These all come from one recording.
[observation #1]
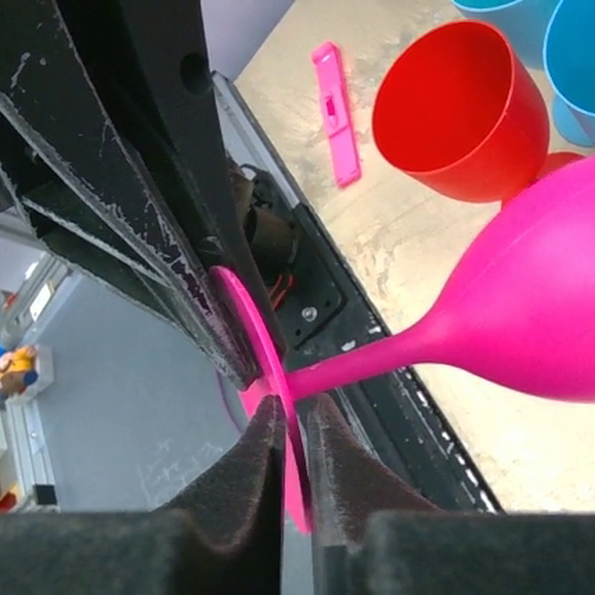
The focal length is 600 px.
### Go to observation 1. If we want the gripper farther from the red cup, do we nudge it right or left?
left

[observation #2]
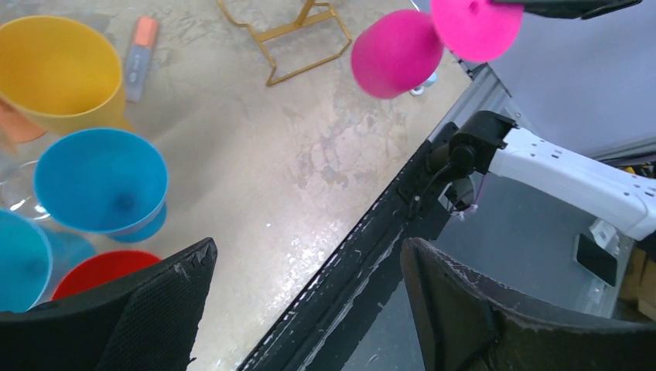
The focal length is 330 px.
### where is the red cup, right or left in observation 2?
left

